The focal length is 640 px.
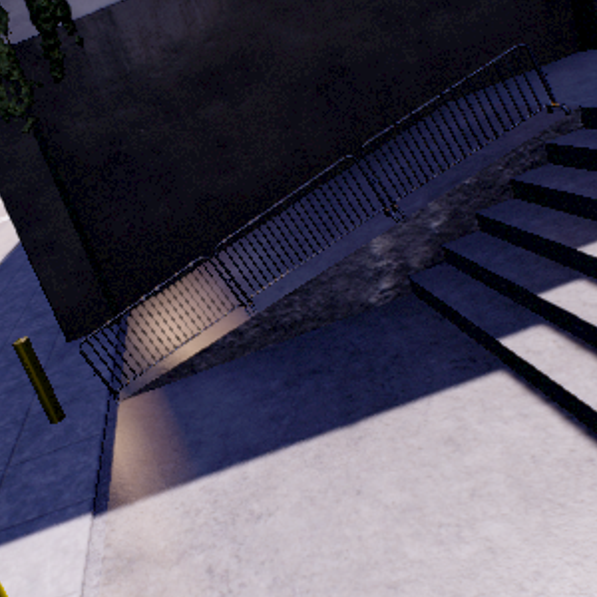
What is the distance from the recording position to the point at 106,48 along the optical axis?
983cm

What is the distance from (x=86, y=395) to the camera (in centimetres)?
847

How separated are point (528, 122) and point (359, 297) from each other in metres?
3.09

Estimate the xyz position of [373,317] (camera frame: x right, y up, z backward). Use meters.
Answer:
(0.84, -0.21, -8.18)

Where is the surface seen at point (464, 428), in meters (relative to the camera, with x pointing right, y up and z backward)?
(1.31, -1.07, -5.75)

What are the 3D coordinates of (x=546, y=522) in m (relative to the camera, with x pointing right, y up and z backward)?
(1.55, -1.44, -4.65)

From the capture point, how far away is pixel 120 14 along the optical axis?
9.73 m

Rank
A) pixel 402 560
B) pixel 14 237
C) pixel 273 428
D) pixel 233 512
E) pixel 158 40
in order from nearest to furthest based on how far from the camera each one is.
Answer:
pixel 402 560, pixel 233 512, pixel 273 428, pixel 158 40, pixel 14 237

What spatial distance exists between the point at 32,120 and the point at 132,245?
2.75 m

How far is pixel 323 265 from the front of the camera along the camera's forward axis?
8276 millimetres

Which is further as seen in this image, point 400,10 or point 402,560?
point 400,10

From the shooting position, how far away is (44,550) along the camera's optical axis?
18.5 ft

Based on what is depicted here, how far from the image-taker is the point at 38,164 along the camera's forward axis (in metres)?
9.67

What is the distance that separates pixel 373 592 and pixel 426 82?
8956mm

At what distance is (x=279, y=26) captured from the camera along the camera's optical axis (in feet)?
34.1

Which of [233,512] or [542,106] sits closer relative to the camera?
[233,512]

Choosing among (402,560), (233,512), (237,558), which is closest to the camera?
(402,560)

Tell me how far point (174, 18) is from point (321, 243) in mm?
4546

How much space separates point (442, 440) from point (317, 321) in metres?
2.95

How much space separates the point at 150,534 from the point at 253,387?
2290 mm

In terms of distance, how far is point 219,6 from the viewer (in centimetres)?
1006

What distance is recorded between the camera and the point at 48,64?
969cm
